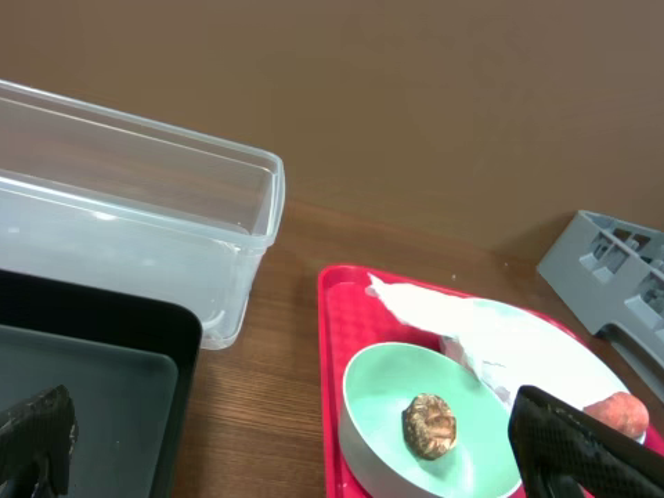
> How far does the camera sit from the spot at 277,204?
0.341 m
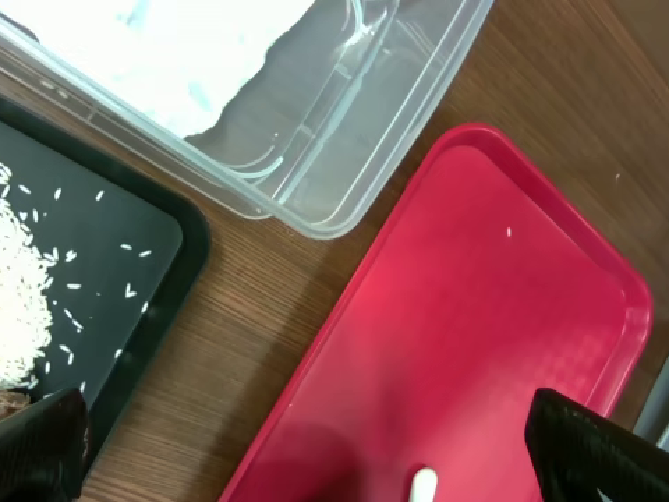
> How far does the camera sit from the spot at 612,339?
0.433 m
